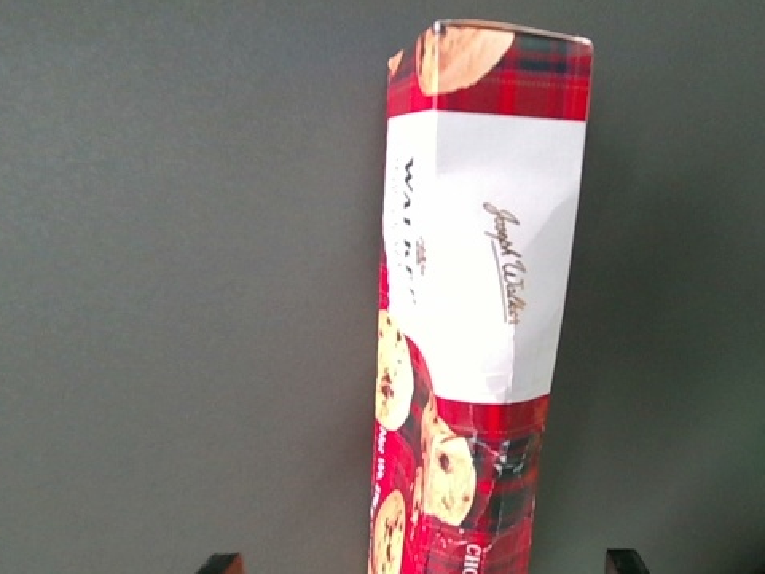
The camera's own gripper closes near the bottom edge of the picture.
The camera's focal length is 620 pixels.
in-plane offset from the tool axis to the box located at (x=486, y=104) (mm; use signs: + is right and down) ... +17, -114
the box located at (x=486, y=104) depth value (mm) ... 147
